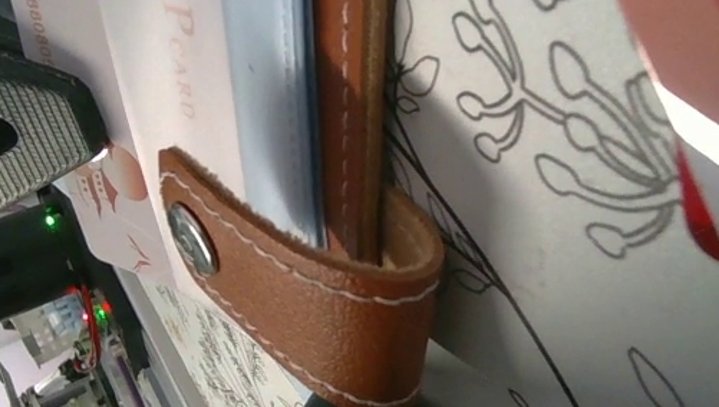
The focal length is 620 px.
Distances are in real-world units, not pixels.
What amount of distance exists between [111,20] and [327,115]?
0.051 meters

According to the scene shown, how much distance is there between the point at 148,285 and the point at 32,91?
18.2 centimetres

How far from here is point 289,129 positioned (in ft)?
0.248

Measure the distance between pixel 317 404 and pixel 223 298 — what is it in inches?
0.77

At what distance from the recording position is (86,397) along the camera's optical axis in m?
3.218

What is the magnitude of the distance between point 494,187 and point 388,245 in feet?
0.067

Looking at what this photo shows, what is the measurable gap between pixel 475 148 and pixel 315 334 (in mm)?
26

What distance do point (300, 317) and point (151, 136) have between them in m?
0.056

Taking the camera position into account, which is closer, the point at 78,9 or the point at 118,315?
the point at 78,9

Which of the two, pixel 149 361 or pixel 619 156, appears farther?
pixel 149 361

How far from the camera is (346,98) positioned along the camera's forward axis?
67 millimetres

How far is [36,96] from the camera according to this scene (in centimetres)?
11.3

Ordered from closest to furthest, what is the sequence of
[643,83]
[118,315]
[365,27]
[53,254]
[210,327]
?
1. [643,83]
2. [365,27]
3. [210,327]
4. [118,315]
5. [53,254]

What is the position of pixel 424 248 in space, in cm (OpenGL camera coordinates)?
(0.7, -0.5, -6.6)

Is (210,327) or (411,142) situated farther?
(210,327)

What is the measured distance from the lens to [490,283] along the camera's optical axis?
2.55 inches

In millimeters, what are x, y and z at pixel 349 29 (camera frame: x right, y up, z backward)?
(-1, 18, -63)

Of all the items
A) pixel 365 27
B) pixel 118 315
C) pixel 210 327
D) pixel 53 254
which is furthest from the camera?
pixel 53 254

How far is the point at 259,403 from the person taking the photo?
17.3cm

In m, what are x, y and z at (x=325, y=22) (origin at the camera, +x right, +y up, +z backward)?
(-0.004, 0.019, -0.065)

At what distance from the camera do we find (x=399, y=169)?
0.071 metres

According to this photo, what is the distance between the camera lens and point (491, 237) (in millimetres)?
62

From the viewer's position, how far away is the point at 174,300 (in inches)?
9.20
